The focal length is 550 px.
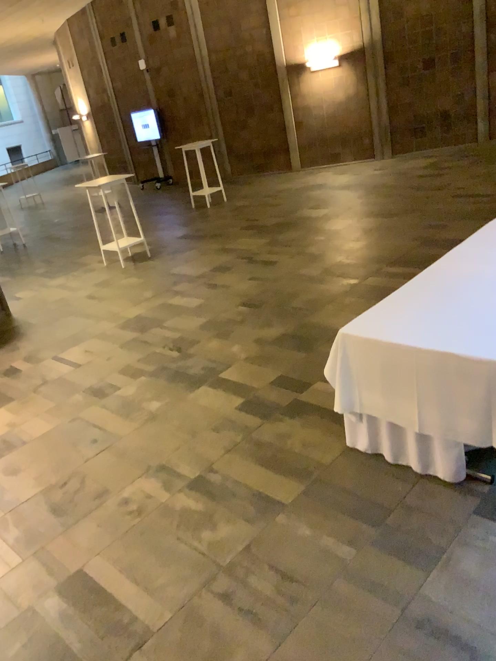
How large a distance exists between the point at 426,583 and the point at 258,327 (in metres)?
2.90

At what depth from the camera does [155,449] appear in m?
3.48

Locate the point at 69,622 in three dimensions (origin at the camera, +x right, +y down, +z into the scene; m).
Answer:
(-0.76, 1.29, 2.38)

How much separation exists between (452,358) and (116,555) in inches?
72.3

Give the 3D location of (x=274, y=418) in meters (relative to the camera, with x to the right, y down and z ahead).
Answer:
(0.17, 0.61, 3.56)

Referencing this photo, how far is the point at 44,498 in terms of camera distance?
3.21 meters

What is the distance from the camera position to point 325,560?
2426 millimetres

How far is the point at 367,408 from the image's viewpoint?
288 centimetres

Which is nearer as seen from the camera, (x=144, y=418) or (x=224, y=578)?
(x=224, y=578)

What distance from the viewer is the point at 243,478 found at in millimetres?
3059

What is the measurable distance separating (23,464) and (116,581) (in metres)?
1.39

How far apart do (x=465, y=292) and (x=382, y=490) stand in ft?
3.76

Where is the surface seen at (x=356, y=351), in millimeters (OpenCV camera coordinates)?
(548, 139, 2760)

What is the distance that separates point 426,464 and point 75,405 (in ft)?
8.70

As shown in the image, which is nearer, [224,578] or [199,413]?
[224,578]

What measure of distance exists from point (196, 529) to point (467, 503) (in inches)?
51.4

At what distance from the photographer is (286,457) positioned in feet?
10.4

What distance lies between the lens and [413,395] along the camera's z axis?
8.68 ft

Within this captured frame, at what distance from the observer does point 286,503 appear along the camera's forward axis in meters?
2.80

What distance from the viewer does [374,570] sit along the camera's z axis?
2.33m
